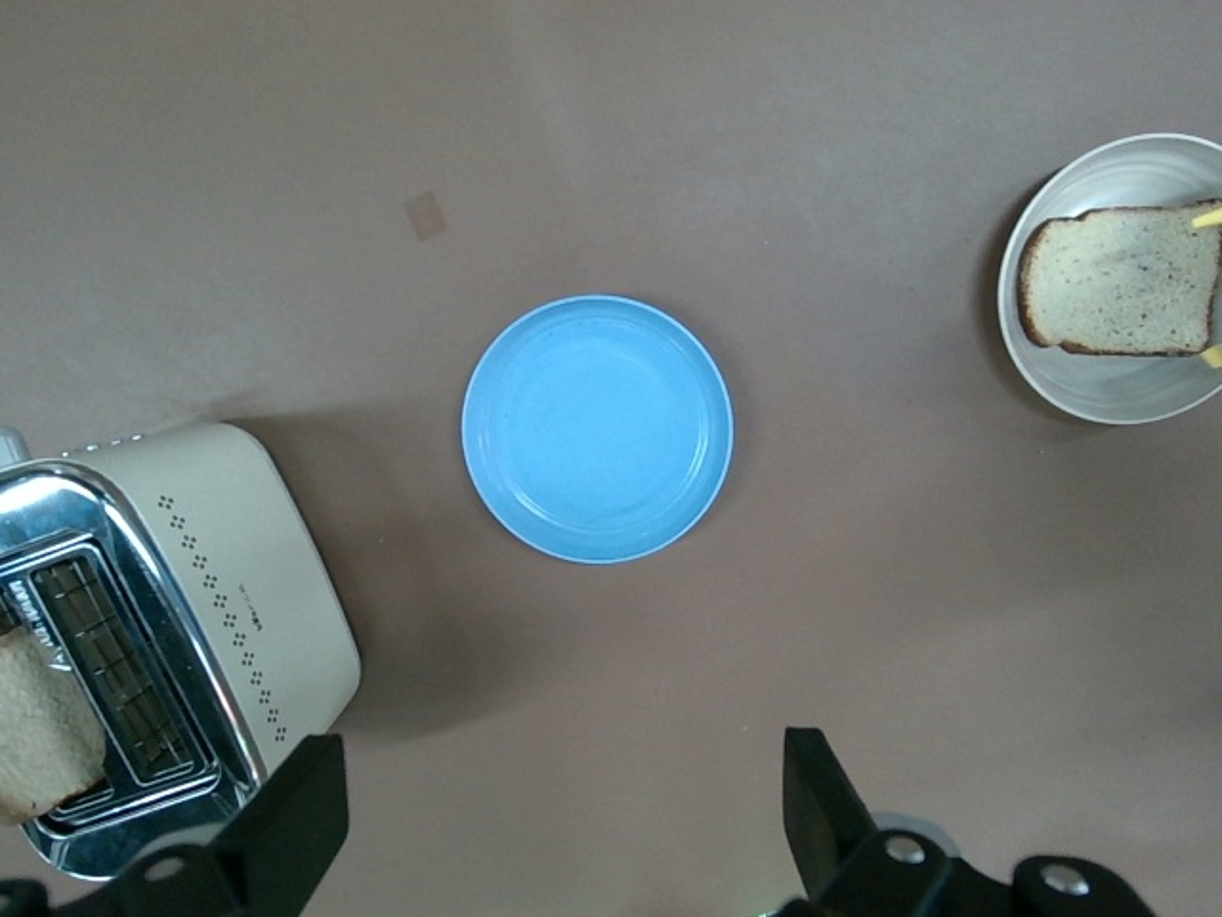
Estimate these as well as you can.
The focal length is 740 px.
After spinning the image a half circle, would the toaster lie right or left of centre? Right
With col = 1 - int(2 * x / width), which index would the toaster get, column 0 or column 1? Column 1
